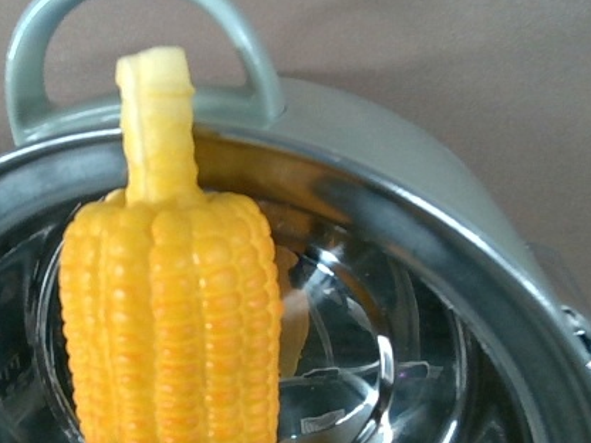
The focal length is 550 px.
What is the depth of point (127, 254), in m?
0.114
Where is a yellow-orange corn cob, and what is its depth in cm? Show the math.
Location: (172, 392)
Edge pixels: (66, 339), (281, 318)
Size in the image = sqrt((281 - 66)^2 + (339 - 318)^2) = 216 px
Physical size: about 4.8 cm
Depth = focal length * physical size / size in the image = 550 * 4.8 / 216 = 12.2 cm
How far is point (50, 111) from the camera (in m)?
0.149
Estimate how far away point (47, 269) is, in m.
0.182
